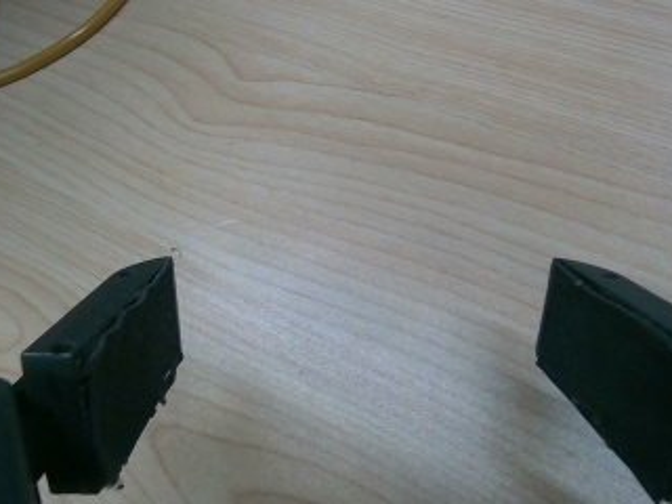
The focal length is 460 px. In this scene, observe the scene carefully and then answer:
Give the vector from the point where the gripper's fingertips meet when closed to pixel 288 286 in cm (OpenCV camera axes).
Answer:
(-1.9, 0.2, 2.3)

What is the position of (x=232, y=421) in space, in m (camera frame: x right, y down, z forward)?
(-0.028, 0.045, 0.120)

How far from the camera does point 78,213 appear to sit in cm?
15.5

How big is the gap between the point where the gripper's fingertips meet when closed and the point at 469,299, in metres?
0.04

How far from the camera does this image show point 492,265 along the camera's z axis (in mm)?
133

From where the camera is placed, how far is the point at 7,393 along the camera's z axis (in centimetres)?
6.0

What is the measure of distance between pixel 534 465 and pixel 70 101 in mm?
203

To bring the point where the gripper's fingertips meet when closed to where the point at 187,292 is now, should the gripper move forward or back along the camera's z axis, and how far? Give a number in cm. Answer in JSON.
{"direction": "forward", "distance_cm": 2.5}

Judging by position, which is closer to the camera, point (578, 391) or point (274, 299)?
point (578, 391)

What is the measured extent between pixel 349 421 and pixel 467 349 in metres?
0.04

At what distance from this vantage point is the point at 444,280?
0.434 feet

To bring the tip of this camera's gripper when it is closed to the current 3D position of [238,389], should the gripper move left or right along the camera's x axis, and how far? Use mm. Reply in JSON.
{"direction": "left", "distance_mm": 31}

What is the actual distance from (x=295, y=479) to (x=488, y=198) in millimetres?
97

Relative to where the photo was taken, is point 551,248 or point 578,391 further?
point 551,248

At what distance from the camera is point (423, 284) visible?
0.13 meters

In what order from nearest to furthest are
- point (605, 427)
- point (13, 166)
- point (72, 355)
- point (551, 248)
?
point (72, 355) → point (605, 427) → point (551, 248) → point (13, 166)

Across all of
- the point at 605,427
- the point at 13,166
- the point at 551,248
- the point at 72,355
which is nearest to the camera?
the point at 72,355

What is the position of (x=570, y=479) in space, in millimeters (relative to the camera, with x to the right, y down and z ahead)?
(55, 53, 108)

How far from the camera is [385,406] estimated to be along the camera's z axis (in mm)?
119

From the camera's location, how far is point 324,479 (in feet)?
0.37

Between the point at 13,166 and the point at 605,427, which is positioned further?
the point at 13,166

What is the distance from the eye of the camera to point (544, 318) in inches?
3.72

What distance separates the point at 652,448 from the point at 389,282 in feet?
0.24

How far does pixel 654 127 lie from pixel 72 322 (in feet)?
0.56

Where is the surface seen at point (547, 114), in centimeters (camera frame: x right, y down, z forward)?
(7.0, -4.6, 15.4)

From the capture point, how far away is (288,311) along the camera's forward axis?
132mm

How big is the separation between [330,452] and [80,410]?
70 mm
